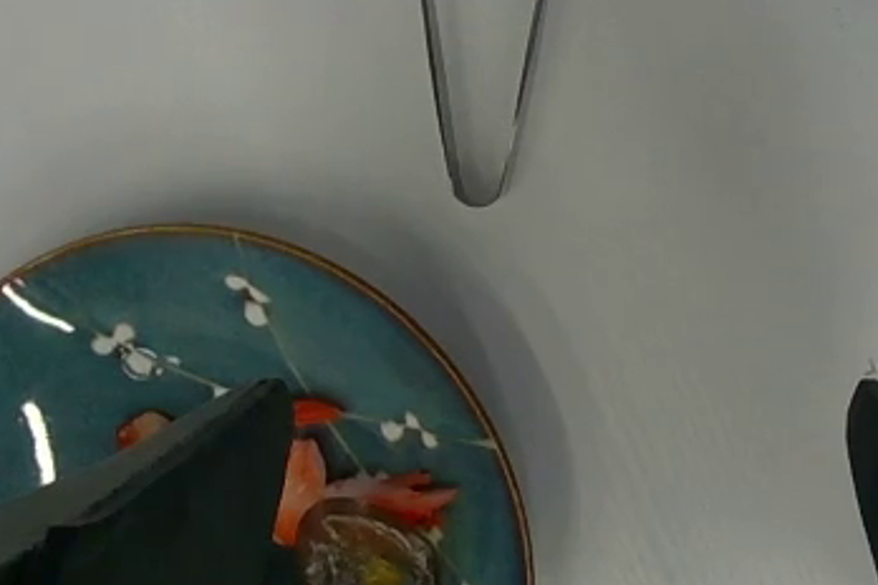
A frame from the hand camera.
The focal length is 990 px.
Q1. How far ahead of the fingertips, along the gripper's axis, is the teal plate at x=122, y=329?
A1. about 10.9cm

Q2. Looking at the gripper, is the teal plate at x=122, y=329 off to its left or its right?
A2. left

